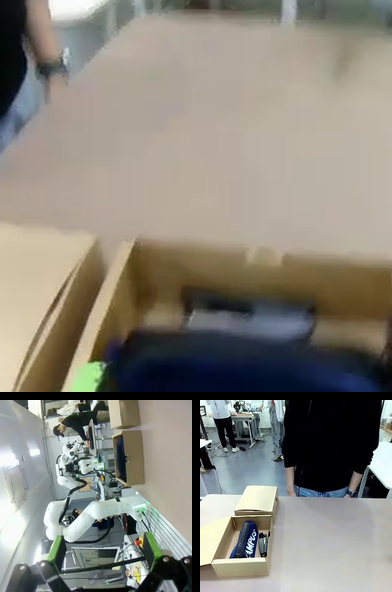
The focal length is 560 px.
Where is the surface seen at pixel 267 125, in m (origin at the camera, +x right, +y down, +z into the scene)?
(0.096, -0.095, 0.747)

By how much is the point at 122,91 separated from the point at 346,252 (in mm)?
456

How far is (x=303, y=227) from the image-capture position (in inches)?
23.06

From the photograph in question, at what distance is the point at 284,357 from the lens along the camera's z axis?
0.36 meters

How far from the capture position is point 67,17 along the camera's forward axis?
1237 mm

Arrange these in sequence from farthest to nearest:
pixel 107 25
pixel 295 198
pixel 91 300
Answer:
pixel 107 25 > pixel 295 198 > pixel 91 300

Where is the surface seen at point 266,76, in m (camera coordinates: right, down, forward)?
(0.108, -0.189, 0.863)

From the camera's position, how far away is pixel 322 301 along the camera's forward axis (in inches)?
18.70

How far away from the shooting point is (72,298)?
0.44m

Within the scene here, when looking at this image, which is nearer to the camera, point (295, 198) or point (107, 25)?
point (295, 198)

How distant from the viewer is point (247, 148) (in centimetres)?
70.7

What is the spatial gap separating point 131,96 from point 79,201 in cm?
25.0

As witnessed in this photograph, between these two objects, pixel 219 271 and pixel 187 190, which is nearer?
pixel 219 271

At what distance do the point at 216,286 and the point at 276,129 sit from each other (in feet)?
1.03

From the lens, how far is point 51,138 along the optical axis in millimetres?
767

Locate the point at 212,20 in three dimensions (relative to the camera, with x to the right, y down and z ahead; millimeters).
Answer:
(26, -342, 1061)

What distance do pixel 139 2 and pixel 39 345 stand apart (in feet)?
5.89

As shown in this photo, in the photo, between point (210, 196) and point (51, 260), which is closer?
point (51, 260)

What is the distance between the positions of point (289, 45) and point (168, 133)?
0.34m

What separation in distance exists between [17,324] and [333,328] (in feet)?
0.89

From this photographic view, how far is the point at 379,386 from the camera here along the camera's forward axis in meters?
0.35

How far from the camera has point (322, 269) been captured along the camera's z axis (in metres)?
0.45

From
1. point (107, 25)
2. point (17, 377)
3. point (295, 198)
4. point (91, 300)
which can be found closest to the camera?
point (17, 377)
